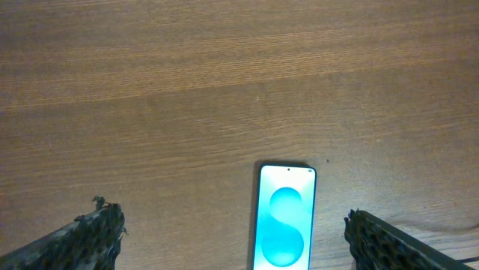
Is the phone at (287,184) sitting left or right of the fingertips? To bring the tool in line with the phone at (287,184), nudge it right.
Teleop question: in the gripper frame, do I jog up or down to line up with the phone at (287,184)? In the tool frame, pointing straight at the phone at (287,184) requires the gripper to move down.
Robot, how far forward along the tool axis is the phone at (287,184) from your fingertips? Projected onto the approach axis, the distance from the fingertips to the phone at (287,184) comes to 19 cm.
